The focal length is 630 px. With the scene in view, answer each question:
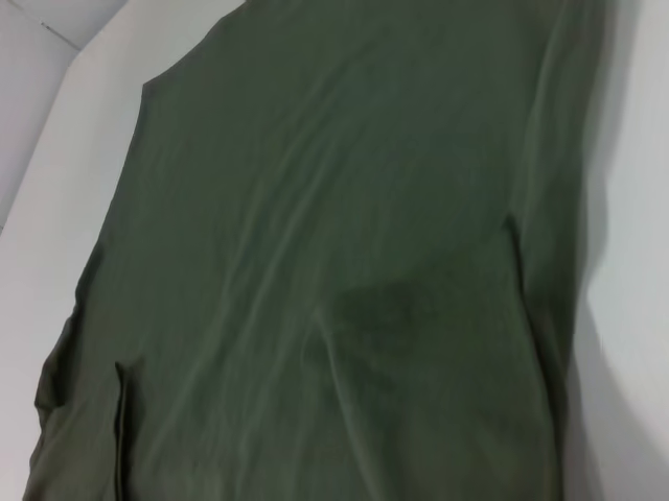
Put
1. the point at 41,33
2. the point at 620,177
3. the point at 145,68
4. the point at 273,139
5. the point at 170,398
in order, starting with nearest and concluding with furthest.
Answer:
the point at 620,177 → the point at 170,398 → the point at 273,139 → the point at 145,68 → the point at 41,33

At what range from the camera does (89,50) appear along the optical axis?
3.589ft

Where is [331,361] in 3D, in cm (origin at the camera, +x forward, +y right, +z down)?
(31.1, -0.4, 5.3)

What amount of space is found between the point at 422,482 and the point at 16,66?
1.089 metres

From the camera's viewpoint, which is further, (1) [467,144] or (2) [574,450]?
(1) [467,144]

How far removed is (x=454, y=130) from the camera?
0.329 m

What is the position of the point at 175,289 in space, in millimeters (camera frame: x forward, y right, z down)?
(470, -122, 27)

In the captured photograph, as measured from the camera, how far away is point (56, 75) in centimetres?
113.1

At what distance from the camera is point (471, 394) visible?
0.247m

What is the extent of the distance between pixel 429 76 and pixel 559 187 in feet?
0.444

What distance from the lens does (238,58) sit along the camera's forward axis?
599mm

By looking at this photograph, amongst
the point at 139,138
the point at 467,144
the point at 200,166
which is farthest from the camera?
the point at 139,138

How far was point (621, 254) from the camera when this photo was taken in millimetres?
237

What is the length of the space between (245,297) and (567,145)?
0.212m

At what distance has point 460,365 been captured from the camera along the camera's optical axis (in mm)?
256

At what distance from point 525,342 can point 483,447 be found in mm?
42

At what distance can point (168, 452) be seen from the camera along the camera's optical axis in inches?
14.72

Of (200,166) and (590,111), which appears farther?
(200,166)

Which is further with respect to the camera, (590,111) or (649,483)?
(590,111)

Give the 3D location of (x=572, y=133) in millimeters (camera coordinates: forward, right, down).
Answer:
(275, 100, -52)

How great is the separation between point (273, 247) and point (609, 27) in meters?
0.222

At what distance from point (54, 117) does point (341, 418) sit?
938 mm

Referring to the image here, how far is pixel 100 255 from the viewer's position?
605mm
